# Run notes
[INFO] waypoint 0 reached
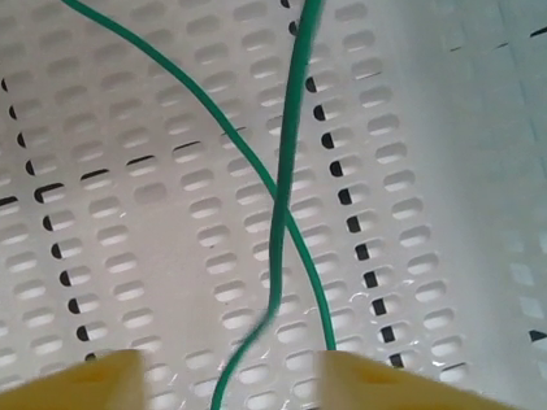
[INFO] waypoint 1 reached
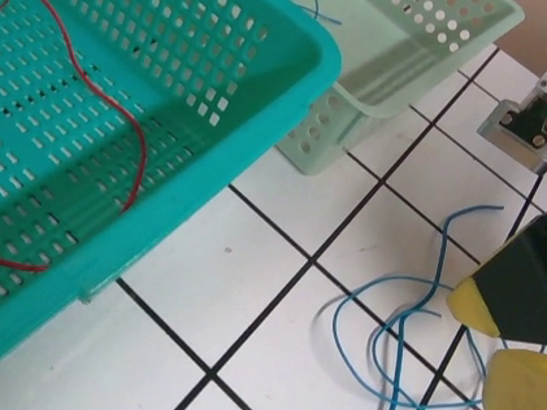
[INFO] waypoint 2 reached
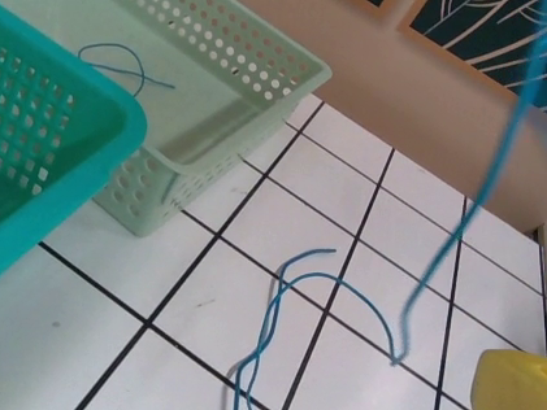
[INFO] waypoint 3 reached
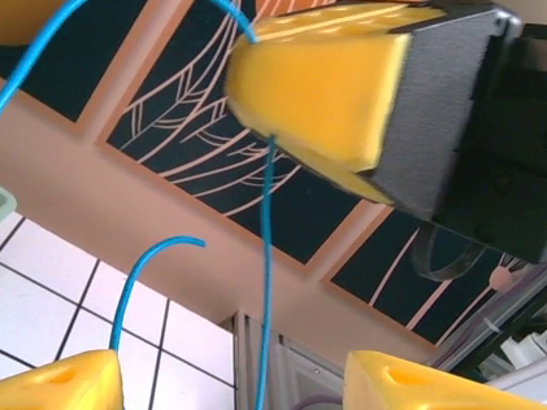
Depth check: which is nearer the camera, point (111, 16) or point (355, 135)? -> Point (355, 135) is nearer.
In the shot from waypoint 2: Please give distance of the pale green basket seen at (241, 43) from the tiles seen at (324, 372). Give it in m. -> roughly 0.328 m
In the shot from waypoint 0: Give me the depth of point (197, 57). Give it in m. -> Its depth is about 0.166 m.
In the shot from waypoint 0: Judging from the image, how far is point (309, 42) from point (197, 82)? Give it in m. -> My estimate is 0.039 m.
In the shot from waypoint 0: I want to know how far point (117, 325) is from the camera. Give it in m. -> Point (117, 325) sits about 0.169 m away.
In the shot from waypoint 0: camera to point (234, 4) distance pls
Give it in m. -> Approximately 0.166 m.
